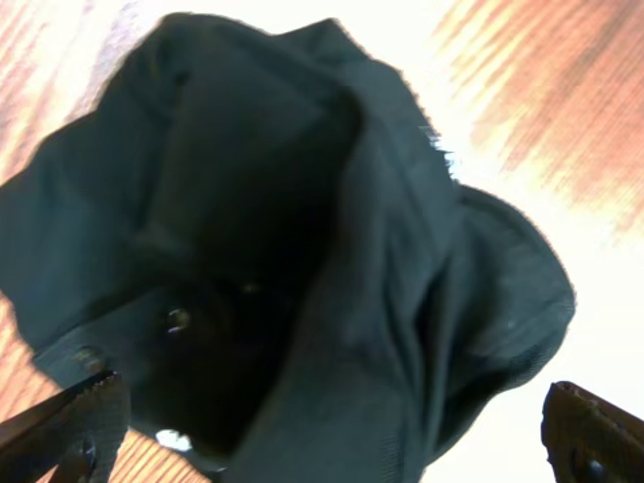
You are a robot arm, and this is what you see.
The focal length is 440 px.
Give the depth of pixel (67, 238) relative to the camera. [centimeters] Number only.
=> 16.6
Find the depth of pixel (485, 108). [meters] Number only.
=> 0.221
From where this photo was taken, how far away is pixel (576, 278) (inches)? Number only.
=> 10.0
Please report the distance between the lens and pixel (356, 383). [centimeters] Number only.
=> 14.2
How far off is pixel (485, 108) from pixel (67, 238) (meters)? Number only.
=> 0.199
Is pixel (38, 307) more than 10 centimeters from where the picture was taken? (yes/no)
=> Yes
